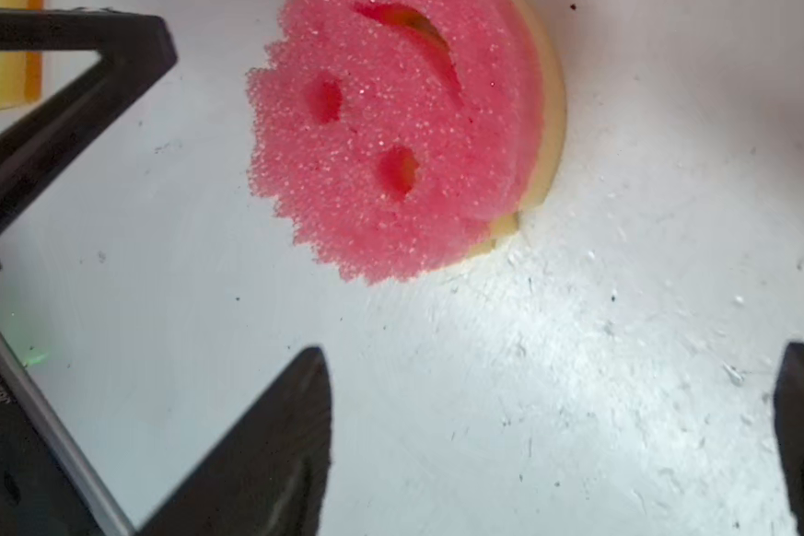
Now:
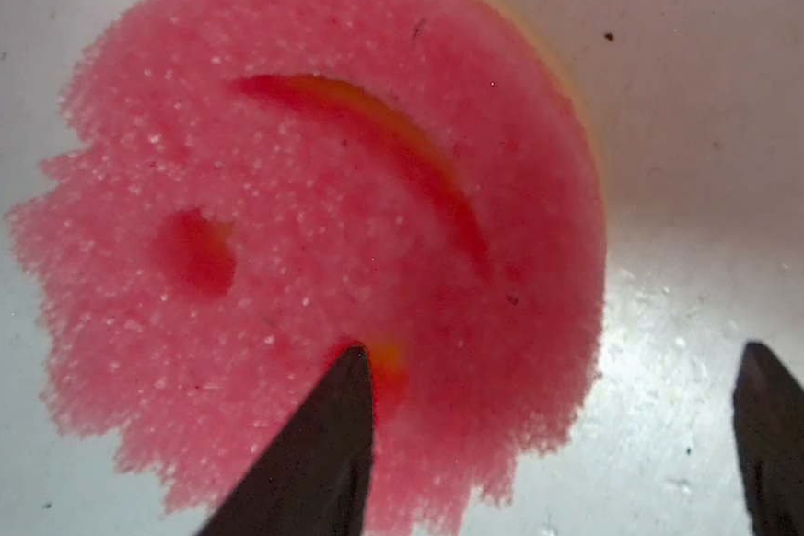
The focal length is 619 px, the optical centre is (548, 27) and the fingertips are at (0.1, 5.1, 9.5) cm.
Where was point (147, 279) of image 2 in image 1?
[302, 108]
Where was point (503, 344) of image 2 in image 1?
[465, 147]
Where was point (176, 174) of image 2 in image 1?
[321, 52]
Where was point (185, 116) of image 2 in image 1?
[329, 21]
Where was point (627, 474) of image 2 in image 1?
[573, 311]
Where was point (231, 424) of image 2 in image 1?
[329, 190]
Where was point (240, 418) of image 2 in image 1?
[333, 187]
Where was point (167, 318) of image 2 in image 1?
[308, 130]
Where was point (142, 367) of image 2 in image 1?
[292, 157]
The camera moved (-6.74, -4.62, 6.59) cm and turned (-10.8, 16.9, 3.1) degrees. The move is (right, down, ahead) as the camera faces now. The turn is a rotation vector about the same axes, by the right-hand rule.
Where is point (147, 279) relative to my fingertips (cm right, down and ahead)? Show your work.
Match in image 1: (302, 108)
Lens distortion: small
With the camera's turn undone = (302, 108) rotated by (10.8, -16.9, -3.1) degrees = (61, 15)
Disparity in y = 15 - 279 = -264 px
Pixels from centre = 15 - 27 = -12 px
Depth = (focal length * move down - pixels from centre * move ahead) / disparity = (619 * (-4.62) - (-12) * 6.59) / (-264) = (-2859.78 - (-79.08)) / (-264) = -2780.7 / (-264) = 10.5 cm
Right of the camera ≈ -6.8 cm
Down from the camera ≈ 4.0 cm
Offset = (right, down, depth) - fingertips = (-6.8, 4.0, 10.5) - (0.1, 5.1, 9.5) = (-6.9, -1.1, 1.0) cm
Between the fingers? no
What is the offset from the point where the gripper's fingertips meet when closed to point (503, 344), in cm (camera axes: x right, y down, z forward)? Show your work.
Match in image 1: (465, 147)
Lens distortion: small
With the camera's turn undone = (465, 147) rotated by (10.8, -16.9, -3.1) degrees = (273, 43)
Disparity in y = 43 - 344 = -301 px
Pixels from centre = 43 - 27 = 16 px
Depth = (focal length * move down - pixels from centre * move ahead) / disparity = (619 * (-4.62) - 16 * 6.59) / (-301) = (-2859.78 - 105.44) / (-301) = -2965.22 / (-301) = 9.9 cm
Right of the camera ≈ -0.7 cm
Down from the camera ≈ 4.7 cm
Offset = (right, down, depth) - fingertips = (-0.7, 4.7, 9.9) - (0.1, 5.1, 9.5) = (-0.8, -0.4, 0.4) cm
Between the fingers? yes
